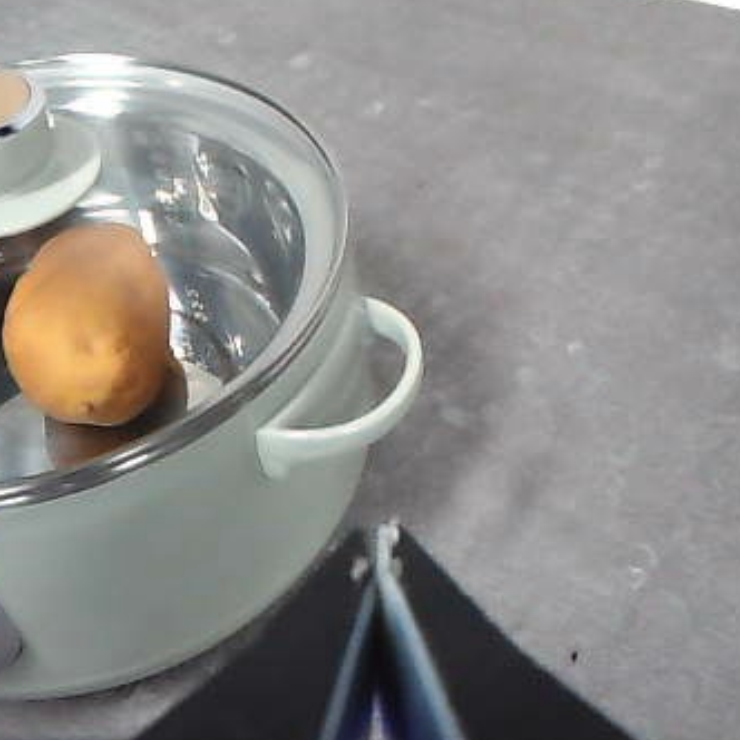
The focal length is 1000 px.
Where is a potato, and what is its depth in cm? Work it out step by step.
Location: (90, 322)
Endpoints: (77, 227), (95, 424)
Apparent span = √((95 - 77)² + (424 - 227)²) = 198 px
Real span ≈ 8.3 cm
Depth = focal length · real span / apparent span = 1000 · 8.3 / 198 = 41.9 cm
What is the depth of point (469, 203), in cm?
58.7
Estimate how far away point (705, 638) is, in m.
0.40
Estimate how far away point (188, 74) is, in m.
0.43
